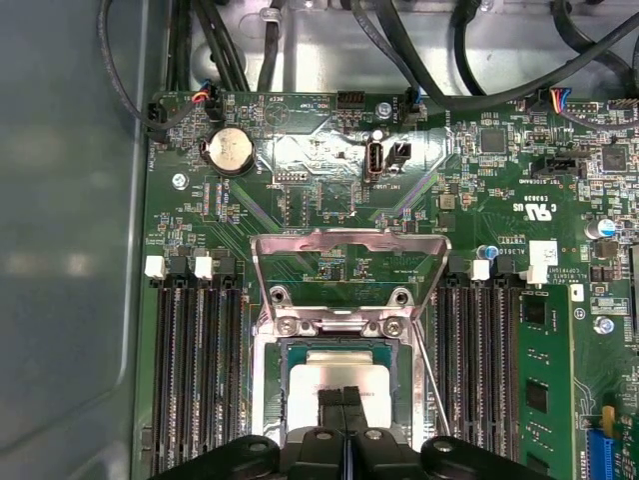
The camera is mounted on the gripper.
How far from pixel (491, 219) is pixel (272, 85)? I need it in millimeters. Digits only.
128
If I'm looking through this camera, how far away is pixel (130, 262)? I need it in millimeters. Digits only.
174
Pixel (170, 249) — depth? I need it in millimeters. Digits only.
181
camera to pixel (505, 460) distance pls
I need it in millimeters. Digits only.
94
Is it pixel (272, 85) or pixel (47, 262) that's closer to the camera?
pixel (47, 262)
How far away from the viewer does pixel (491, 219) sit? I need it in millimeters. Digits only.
183
